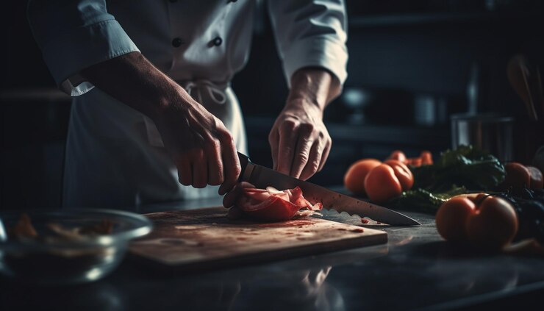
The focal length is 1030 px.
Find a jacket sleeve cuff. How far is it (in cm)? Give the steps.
Position in the image: (84, 53)
Edge pixels: (51, 73), (123, 30)
Apparent size = sqrt((123 - 51)**2 + (73 - 30)**2) = 84 px
Real size ~ 10.3 cm
Distance from the camera = focal length * real size / apparent size = 1030 * 10.3 / 84 = 126.3 cm
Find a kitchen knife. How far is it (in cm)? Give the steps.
Position in the image: (319, 193)
Edge pixels: (242, 168), (419, 224)
Apparent size = sqrt((419 - 242)**2 + (224 - 168)**2) = 186 px
Real size ~ 23.2 cm
Distance from the camera = focal length * real size / apparent size = 1030 * 23.2 / 186 = 128.5 cm
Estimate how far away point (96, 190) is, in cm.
151.5
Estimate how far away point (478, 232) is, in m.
1.097
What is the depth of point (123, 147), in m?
1.508
